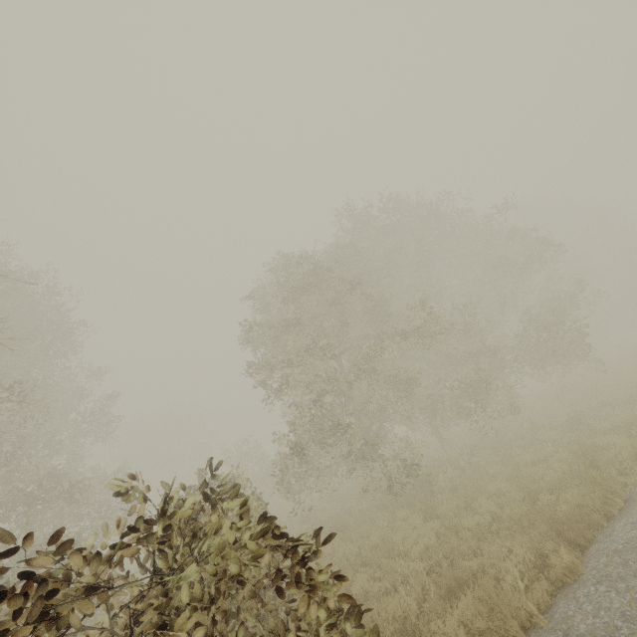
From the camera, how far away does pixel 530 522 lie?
20.6 feet

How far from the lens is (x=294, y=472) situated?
501 inches

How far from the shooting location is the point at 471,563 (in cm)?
596

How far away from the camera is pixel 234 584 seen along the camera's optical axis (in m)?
3.33

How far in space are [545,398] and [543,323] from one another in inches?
212

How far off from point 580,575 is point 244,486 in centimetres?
858

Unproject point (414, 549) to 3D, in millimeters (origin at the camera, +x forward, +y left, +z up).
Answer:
(6836, -2061, -4967)

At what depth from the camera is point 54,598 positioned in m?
2.39

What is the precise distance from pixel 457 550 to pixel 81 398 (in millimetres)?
21374

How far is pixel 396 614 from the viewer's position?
16.4 feet

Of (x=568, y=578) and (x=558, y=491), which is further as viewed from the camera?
(x=558, y=491)

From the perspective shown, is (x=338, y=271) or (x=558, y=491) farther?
(x=338, y=271)

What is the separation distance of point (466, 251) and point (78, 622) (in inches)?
878

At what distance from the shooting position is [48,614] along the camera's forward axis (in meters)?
2.28

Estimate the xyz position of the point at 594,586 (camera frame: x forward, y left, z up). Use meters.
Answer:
(4.00, -3.47, -3.37)

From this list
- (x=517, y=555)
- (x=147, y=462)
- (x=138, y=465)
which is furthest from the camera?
(x=147, y=462)

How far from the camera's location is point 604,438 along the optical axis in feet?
27.4

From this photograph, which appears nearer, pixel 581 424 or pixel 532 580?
pixel 532 580

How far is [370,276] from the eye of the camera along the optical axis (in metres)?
15.5

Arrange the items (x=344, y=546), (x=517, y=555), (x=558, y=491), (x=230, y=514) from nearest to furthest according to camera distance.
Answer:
(x=517, y=555)
(x=230, y=514)
(x=558, y=491)
(x=344, y=546)
